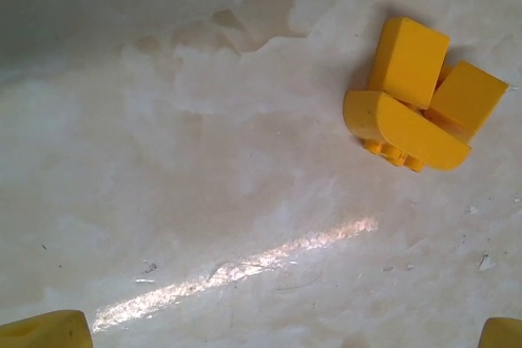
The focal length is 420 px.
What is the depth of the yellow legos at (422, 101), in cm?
21.5
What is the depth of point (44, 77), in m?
0.17
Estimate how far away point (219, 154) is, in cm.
19.9
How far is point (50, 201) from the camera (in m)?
0.18
